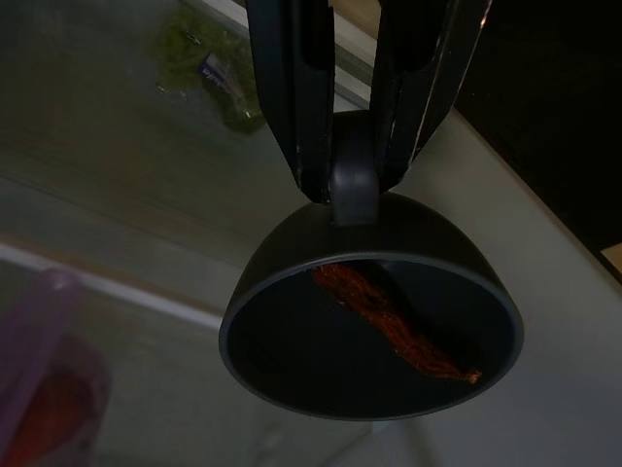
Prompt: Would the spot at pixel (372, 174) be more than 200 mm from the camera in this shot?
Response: no

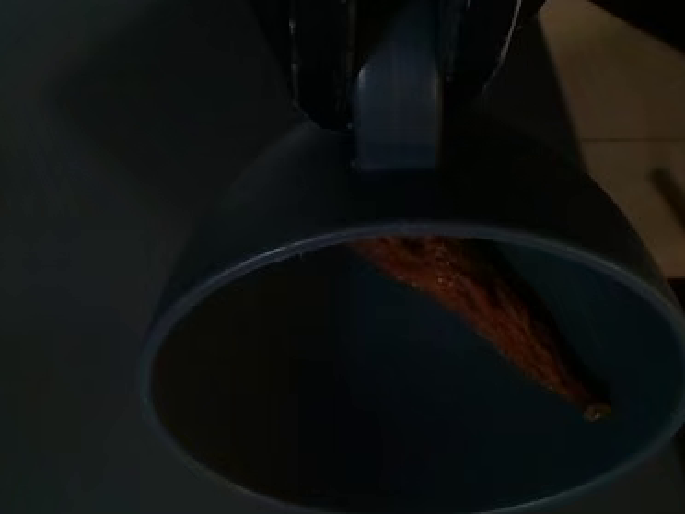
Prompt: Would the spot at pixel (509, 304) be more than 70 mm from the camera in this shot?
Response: yes

